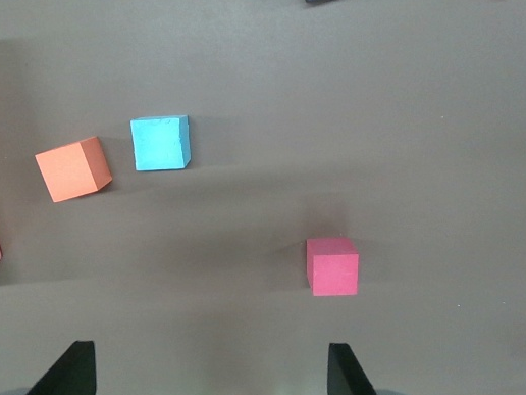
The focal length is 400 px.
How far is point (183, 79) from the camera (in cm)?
50.4
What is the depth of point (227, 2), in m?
0.48
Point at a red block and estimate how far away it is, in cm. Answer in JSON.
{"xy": [332, 266], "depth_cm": 51.6}
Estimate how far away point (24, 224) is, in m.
0.56
